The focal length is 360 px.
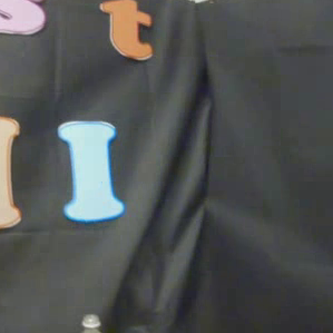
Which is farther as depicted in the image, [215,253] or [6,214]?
[215,253]

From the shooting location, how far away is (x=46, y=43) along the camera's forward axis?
3.292 feet

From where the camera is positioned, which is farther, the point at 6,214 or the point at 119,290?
the point at 119,290

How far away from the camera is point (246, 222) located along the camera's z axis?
1.127 meters

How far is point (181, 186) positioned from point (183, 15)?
795 millimetres

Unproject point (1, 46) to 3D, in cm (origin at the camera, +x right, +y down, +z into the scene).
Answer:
(-43.2, -40.7, 90.5)

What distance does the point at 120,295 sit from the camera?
1.036m

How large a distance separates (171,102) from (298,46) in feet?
1.633

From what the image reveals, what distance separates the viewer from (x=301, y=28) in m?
1.092

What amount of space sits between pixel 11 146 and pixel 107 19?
630 millimetres

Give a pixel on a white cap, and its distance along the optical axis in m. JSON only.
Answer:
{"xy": [91, 322], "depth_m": 0.616}

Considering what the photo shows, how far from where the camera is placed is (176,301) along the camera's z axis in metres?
1.133

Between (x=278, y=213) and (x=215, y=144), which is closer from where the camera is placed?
(x=278, y=213)

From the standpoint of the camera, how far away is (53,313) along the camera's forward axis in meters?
0.876

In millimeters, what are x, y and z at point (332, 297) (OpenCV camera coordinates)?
(482, 375, 880)

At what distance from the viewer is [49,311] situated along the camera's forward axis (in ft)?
2.864

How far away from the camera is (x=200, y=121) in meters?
1.293

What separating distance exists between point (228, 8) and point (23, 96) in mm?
896
